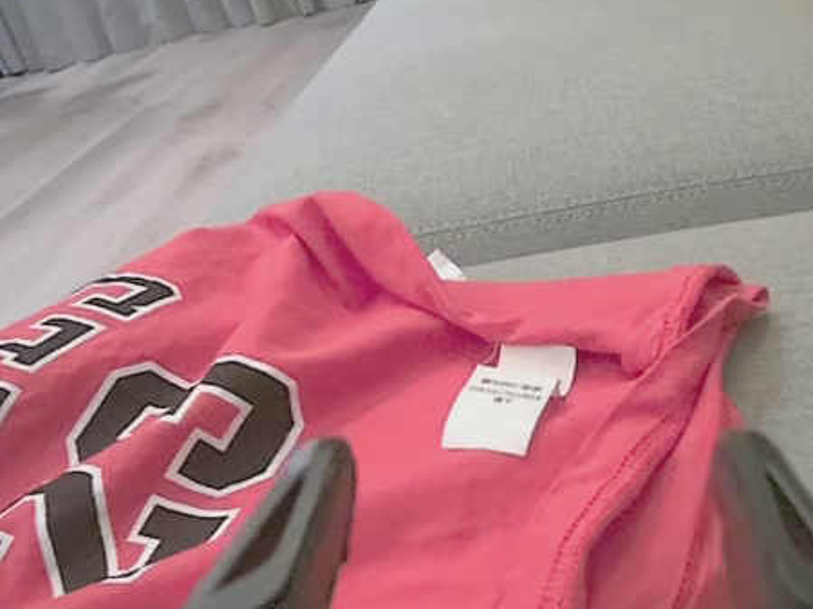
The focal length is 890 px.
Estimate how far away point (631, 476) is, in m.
0.212
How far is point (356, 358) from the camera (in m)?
0.285
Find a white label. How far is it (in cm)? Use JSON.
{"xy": [499, 403], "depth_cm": 25.4}
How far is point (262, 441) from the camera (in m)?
0.267
